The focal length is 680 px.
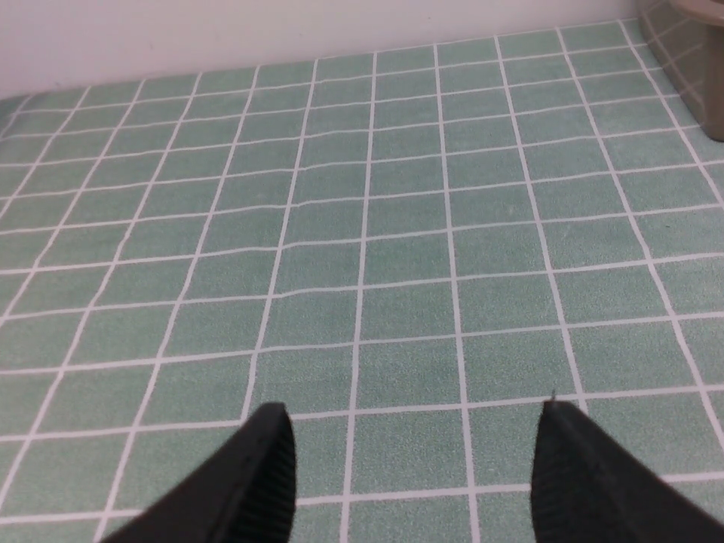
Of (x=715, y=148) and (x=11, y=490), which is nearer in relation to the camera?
(x=11, y=490)

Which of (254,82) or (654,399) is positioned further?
(254,82)

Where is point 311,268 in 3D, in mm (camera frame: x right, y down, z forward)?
(-27, -1, 366)

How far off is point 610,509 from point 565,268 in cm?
26.5

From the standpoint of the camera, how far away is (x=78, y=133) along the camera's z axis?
1.718 feet

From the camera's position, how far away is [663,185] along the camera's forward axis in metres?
0.37

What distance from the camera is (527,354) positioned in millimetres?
298

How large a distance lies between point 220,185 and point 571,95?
241 millimetres

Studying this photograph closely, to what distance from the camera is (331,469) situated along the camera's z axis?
0.890 feet

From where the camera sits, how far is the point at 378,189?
1.348 ft

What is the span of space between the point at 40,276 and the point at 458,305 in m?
0.24

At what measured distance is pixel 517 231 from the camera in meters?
0.36

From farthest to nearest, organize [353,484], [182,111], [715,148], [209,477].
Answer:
[182,111]
[715,148]
[353,484]
[209,477]

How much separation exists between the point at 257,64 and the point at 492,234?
0.983 feet

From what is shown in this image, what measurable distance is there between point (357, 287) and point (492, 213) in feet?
0.29

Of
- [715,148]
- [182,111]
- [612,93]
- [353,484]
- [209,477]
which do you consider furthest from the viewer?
[182,111]

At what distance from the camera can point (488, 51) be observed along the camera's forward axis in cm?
52.3

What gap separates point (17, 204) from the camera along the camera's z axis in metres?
0.46

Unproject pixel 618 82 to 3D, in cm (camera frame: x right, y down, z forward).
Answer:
(17.5, -12.9, 45.8)

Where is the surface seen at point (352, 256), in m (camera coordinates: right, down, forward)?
(-0.005, -0.008, 0.368)

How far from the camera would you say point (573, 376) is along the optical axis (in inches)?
11.20

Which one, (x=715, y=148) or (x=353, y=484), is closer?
(x=353, y=484)

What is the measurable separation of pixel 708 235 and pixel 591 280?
67mm
